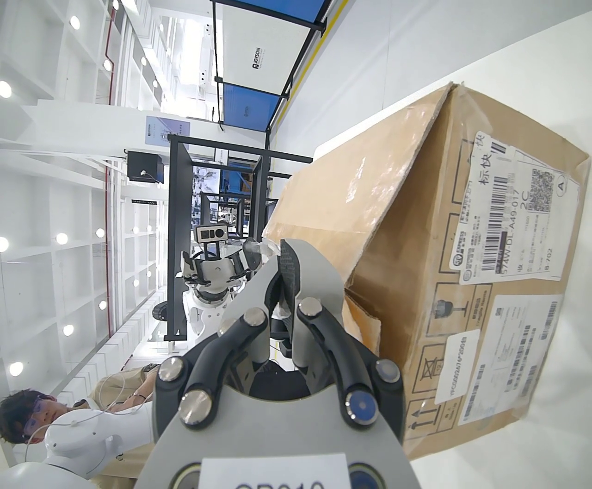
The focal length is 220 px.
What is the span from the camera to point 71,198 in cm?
365.4

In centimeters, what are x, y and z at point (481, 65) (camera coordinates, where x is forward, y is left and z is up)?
(23.4, -22.3, 19.9)

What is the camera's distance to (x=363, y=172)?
0.522 feet

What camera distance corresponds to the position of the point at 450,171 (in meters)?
0.119

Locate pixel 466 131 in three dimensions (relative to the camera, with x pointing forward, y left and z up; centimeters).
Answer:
(11.7, -9.7, 5.8)

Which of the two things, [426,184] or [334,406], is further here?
[426,184]

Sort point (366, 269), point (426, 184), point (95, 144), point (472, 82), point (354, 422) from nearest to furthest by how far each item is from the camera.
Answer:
1. point (354, 422)
2. point (426, 184)
3. point (366, 269)
4. point (472, 82)
5. point (95, 144)

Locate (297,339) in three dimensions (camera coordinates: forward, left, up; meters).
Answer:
(0.085, -0.003, -0.038)

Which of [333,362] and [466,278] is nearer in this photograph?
[333,362]

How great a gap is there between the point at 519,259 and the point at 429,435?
5.31 inches

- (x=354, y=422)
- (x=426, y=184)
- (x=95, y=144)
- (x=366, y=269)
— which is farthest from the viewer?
(x=95, y=144)

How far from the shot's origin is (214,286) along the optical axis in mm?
394

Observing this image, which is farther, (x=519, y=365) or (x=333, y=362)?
(x=519, y=365)

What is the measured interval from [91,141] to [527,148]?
13.031 ft

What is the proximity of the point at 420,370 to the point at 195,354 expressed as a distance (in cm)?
13.2

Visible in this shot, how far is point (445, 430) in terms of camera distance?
148mm

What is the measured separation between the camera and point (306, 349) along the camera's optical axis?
83 mm

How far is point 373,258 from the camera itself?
0.531ft

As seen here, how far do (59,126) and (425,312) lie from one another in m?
4.221

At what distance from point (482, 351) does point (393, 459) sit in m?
0.147

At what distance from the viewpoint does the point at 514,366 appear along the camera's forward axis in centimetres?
15.6

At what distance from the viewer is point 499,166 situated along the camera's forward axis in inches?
4.97

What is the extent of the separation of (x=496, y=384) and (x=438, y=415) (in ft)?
0.184
